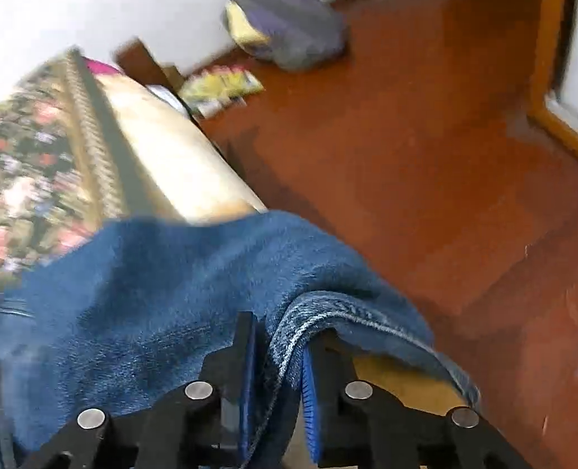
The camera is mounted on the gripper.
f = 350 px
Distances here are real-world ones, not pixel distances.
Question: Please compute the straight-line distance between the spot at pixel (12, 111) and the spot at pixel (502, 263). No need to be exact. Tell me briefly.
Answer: Estimated: 36 inches.

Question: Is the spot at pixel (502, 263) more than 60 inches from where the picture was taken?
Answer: No

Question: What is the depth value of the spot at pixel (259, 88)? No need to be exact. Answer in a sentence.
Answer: That's 43 inches.

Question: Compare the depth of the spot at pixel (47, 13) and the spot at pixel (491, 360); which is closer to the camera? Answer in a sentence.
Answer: That would be the spot at pixel (491, 360).

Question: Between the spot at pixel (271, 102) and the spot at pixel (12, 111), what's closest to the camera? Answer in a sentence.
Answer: The spot at pixel (12, 111) sits closer.

